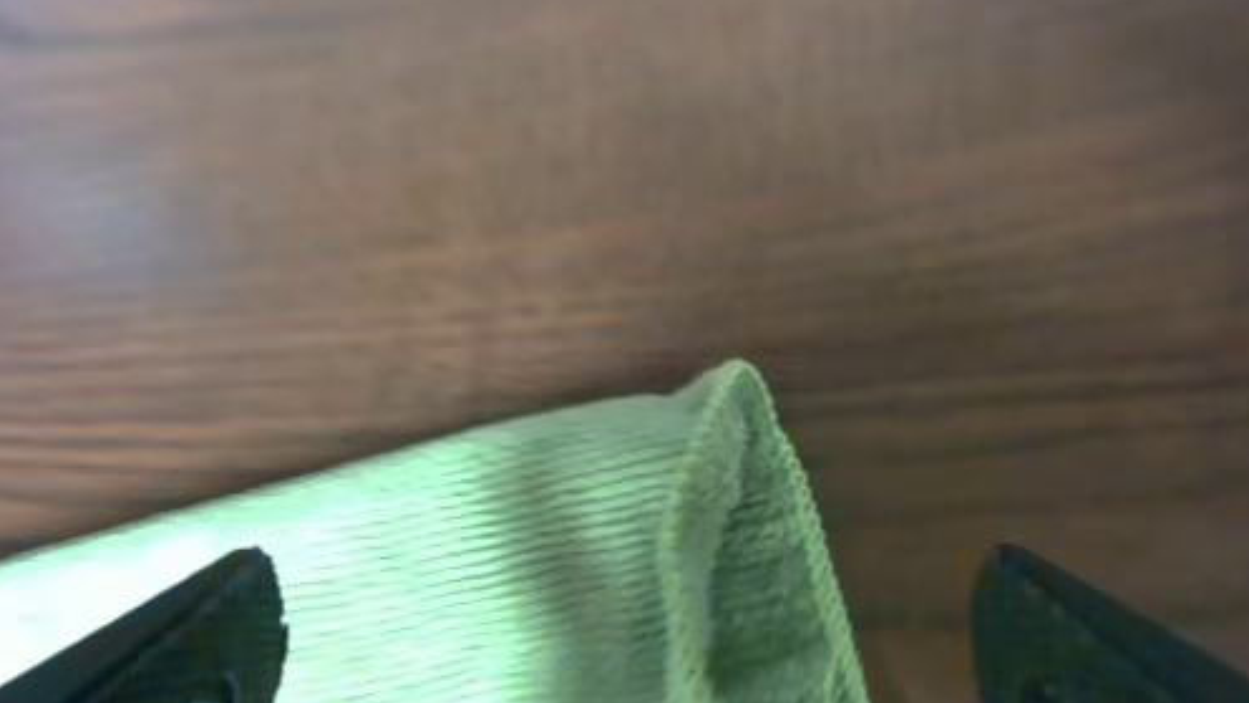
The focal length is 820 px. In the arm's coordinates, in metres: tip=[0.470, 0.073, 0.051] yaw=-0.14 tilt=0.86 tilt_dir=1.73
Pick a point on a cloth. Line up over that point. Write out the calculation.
Cloth: pixel (557, 578)
Spot straight below the gripper: (693, 621)
Error right in the image ≈ -0.022 m
Error up in the image ≈ 0.007 m
Image right, in the arm's axes = (cos(yaw), sin(yaw)) = (cos(-0.14), sin(-0.14)) = (0.990, -0.140)
Image up, in the arm's axes = (-sin(yaw), cos(yaw)) = (0.140, 0.990)
Move = error right · image right + error up · image up = -0.022 · (0.990, -0.140) + 0.007 · (0.140, 0.990) = (-0.021, 0.010) m
Goal = tip + move = (0.470, 0.073) + (-0.021, 0.010) = (0.449, 0.083) m
Length of the move = √((-0.021)² + 0.010²) = 0.023 m
Lined up to begin with (within 0.02 m)? 0.023 ≥ 0.02, so no
